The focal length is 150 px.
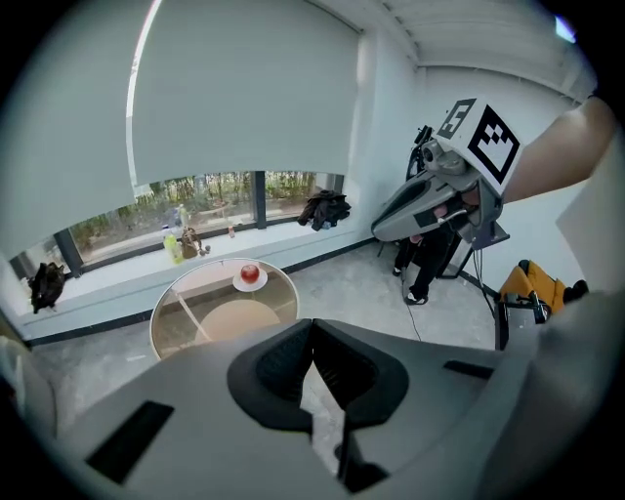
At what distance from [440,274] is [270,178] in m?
2.31

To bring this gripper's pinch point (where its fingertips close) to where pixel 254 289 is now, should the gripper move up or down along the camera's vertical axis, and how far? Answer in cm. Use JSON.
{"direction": "down", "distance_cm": 12.4}

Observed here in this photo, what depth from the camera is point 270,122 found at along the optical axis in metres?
0.89

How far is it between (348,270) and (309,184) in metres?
1.05

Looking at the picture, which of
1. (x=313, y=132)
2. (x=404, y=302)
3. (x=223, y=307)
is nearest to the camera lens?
(x=223, y=307)

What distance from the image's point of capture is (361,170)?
143.2 centimetres

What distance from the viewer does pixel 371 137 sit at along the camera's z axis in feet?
4.02

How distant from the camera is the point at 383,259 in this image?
1858mm

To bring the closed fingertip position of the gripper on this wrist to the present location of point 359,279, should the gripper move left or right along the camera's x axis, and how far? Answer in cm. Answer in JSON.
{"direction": "right", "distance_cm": 47.9}

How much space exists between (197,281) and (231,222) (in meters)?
0.76

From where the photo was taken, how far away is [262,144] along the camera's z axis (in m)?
0.94

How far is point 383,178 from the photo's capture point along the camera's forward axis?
1633 millimetres

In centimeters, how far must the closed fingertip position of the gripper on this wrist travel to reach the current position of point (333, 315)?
110.2

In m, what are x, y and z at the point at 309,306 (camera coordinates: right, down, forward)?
(-0.032, 0.464, 1.155)

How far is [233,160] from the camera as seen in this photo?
2.907ft

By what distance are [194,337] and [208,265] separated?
40.0cm

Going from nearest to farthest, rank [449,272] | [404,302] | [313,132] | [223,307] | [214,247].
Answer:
[223,307] → [214,247] → [313,132] → [404,302] → [449,272]

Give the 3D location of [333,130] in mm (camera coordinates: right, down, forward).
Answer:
(199, -1162, 1204)

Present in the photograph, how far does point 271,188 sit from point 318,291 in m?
1.06

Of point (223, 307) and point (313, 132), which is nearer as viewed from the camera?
point (223, 307)

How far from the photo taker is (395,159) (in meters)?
1.61

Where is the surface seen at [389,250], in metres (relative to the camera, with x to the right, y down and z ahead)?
(1.147, 0.018, 2.081)

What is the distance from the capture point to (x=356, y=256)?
1.86 metres

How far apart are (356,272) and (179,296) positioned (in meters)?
1.52

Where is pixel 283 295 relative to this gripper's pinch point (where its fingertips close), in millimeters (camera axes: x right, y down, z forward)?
(-135, 146, 504)

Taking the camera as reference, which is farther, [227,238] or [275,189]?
[275,189]
